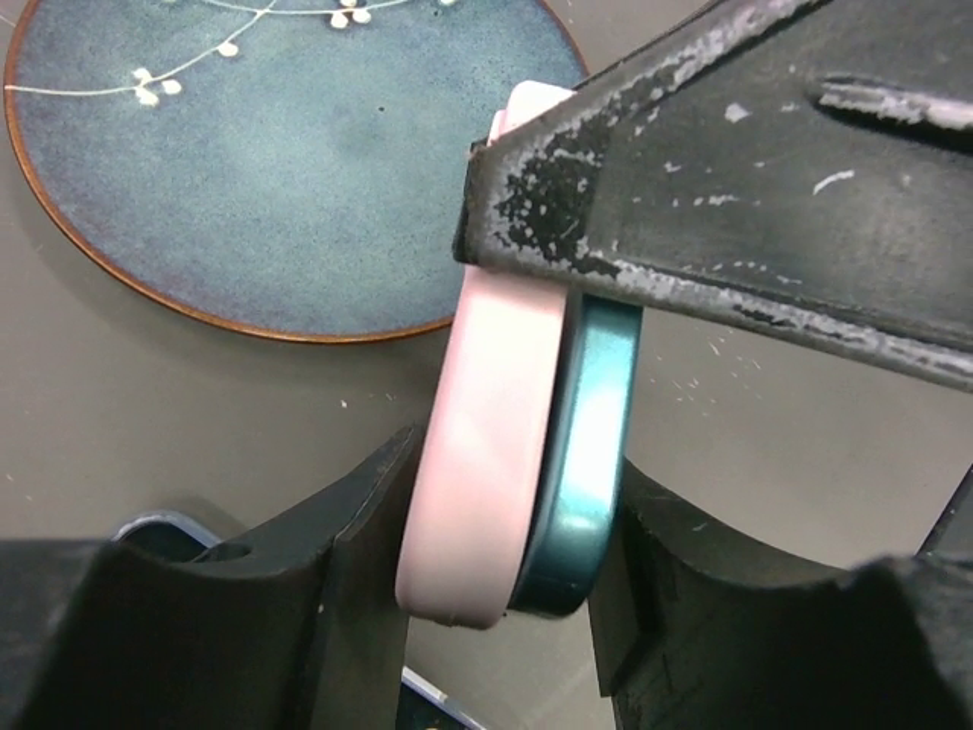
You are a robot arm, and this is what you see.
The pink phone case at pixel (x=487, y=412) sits 8.3 cm from the gripper's fingertips.
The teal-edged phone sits 6.8 cm from the camera.
